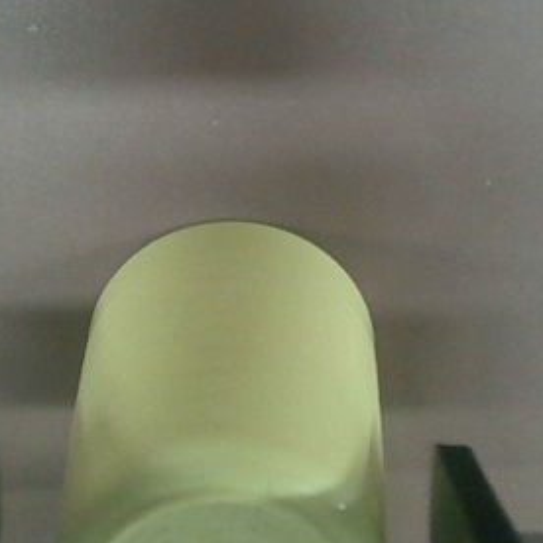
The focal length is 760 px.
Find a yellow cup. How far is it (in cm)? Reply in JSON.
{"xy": [225, 484], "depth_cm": 11.9}
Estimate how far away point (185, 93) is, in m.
0.184
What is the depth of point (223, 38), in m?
0.181
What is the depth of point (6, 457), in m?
0.211
